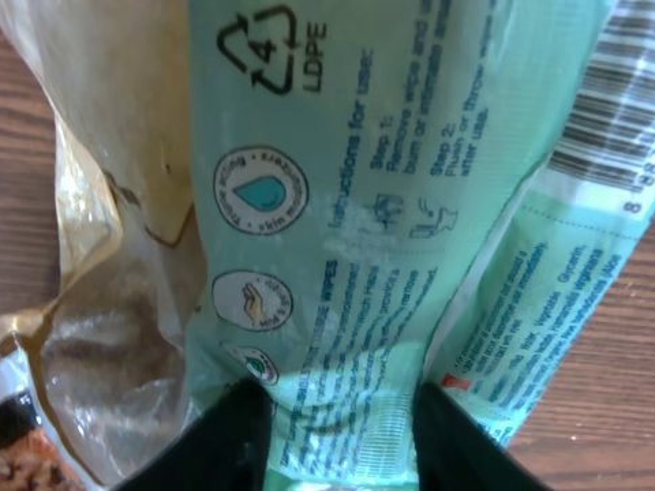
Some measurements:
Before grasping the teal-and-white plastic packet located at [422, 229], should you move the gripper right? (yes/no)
Yes.
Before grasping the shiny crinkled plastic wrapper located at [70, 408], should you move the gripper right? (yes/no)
No.
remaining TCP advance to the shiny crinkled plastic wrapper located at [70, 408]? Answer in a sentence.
The approach-axis offset between the TCP and the shiny crinkled plastic wrapper located at [70, 408] is 0.7in.
